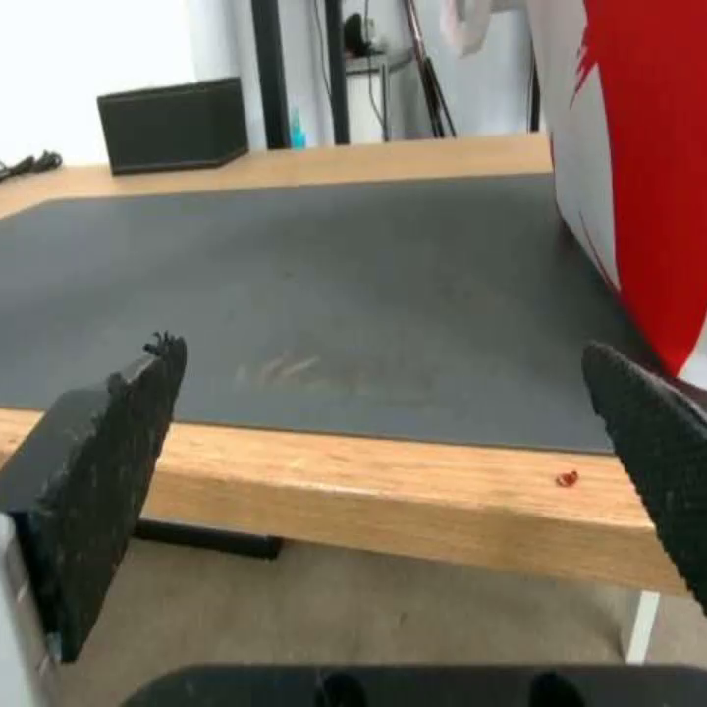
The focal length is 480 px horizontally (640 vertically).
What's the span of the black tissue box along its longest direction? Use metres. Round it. approx. 0.23 meters
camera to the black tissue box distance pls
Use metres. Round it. approx. 0.74 meters
